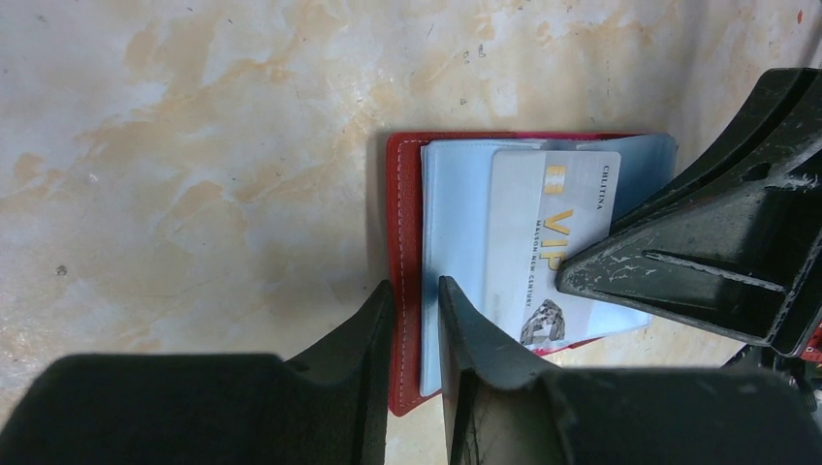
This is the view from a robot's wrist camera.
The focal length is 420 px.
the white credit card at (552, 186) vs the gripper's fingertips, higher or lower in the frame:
Higher.
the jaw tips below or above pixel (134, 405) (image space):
Above.
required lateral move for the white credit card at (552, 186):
Right.
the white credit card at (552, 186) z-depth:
16.7 centimetres.
